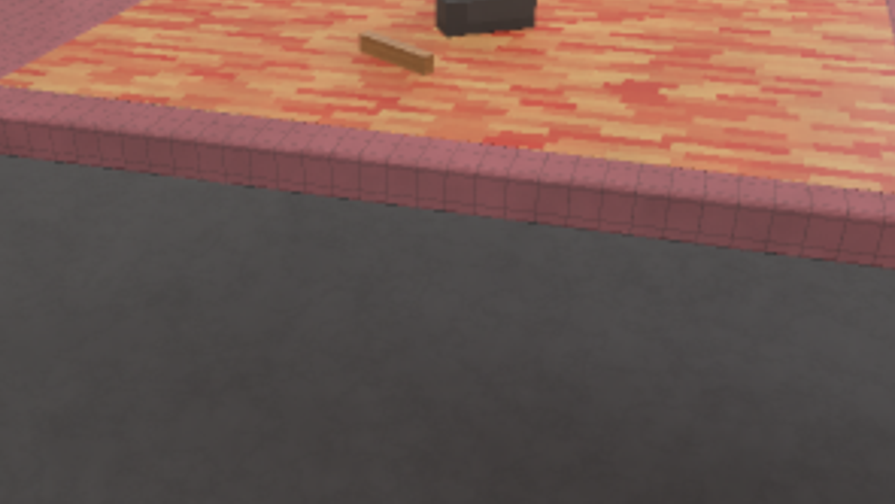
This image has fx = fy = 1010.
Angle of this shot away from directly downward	60°
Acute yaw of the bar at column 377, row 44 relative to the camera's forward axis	44°
